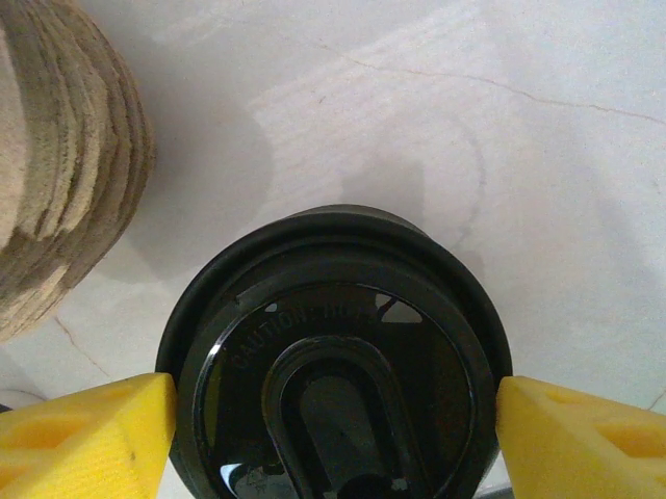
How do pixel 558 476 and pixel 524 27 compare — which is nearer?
pixel 558 476

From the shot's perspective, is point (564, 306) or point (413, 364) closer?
point (413, 364)

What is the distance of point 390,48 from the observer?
0.436ft

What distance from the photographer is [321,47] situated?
0.14 m

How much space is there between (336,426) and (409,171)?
87mm

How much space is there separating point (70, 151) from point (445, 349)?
0.09 meters

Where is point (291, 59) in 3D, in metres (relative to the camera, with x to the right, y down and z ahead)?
(-0.013, -0.064, 0.137)

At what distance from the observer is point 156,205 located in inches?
5.91

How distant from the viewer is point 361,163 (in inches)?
5.50

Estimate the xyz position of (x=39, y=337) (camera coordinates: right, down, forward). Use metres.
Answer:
(-0.118, 0.035, 0.164)

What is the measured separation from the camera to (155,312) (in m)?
0.16

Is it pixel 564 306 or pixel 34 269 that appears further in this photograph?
pixel 564 306

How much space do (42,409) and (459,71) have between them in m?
0.14

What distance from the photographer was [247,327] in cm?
8.6

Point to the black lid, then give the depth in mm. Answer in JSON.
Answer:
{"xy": [333, 353], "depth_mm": 83}

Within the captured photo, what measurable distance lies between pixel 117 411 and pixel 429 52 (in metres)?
0.13

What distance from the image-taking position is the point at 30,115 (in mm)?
68

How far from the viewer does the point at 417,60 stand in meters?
0.13
